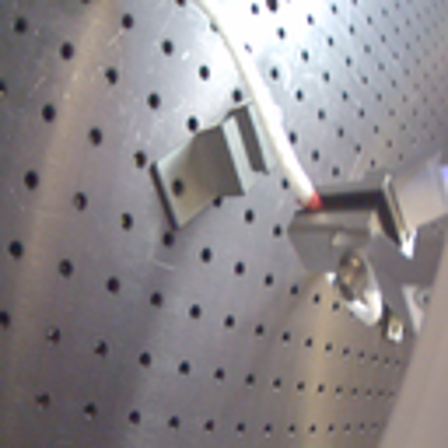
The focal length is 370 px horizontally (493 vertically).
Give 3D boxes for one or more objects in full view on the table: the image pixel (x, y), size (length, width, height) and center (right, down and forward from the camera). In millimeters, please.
1. gray metal bracket: [225, 159]; [54, 30, 29]; [-5, -22, 190] mm

